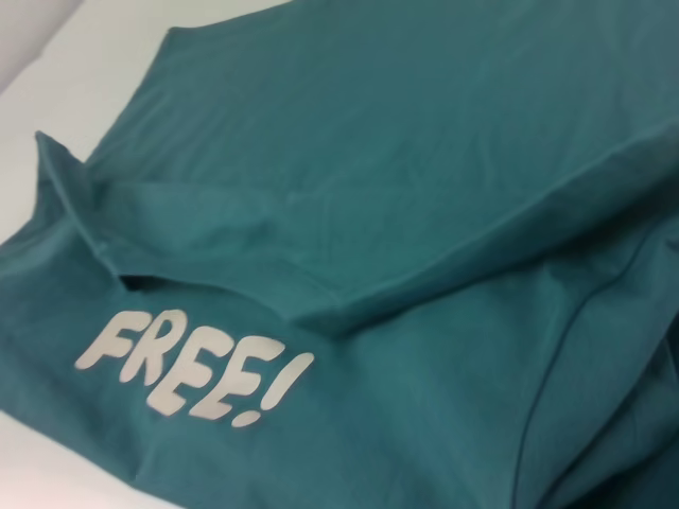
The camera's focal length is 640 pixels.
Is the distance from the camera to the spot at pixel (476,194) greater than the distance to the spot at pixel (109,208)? No
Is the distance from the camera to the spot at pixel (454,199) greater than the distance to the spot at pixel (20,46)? No
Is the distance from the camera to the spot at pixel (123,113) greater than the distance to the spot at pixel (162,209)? Yes
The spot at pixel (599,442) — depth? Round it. Roughly 0.23 m
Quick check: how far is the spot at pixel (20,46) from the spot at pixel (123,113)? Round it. Roughly 0.41 m
